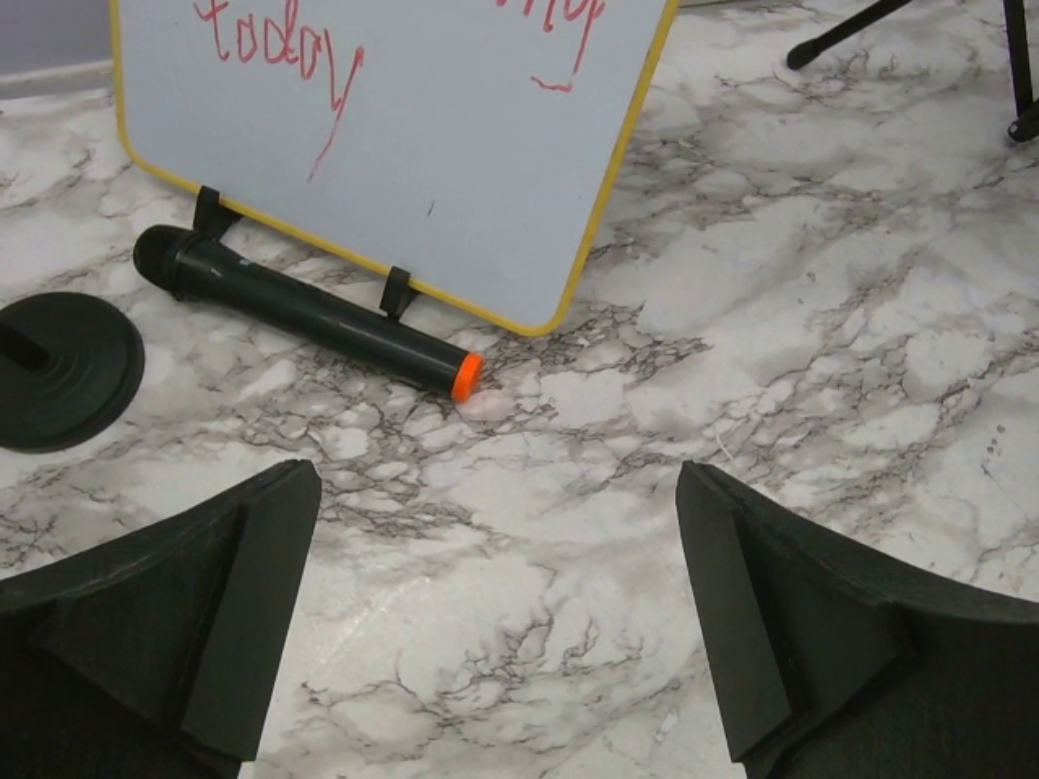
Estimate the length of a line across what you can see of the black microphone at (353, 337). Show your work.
Real size ≈ 23.9 cm
Edges: (136, 242), (471, 389)
Size in the image = √((471 - 136)² + (389 - 242)²) = 366 px
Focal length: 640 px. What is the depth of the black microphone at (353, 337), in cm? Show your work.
Distance = focal length × real size / size in the image = 640 × 23.9 / 366 = 41.8 cm
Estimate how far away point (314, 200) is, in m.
0.427
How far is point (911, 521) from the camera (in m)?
0.412
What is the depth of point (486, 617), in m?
0.379
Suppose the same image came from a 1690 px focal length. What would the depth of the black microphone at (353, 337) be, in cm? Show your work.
Distance = focal length × real size / size in the image = 1690 × 23.9 / 366 = 110.4 cm
